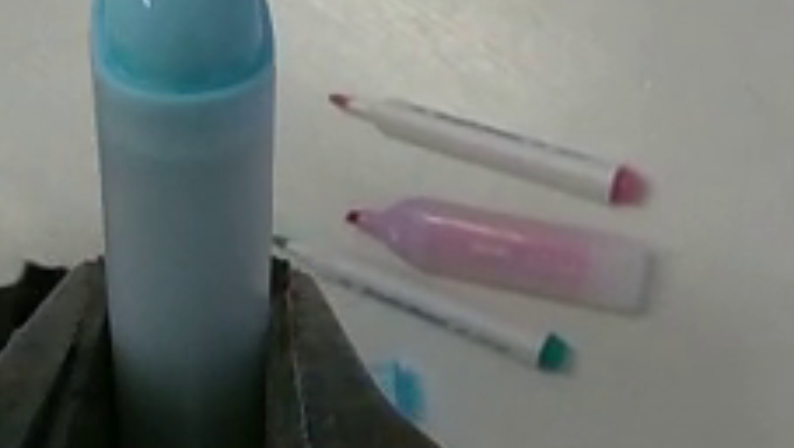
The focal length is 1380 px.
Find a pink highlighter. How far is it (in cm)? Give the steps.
Position in the image: (585, 267)
Edges: (346, 221), (649, 279)
Apparent span = √((649 − 346)² + (279 − 221)²) = 309 px
Real span ≈ 10.5 cm
Distance from the camera = focal length × real span ÷ apparent span = 1380 × 10.5 ÷ 309 = 46.9 cm
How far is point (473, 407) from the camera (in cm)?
47.2
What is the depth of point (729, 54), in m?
0.46
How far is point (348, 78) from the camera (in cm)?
50.8
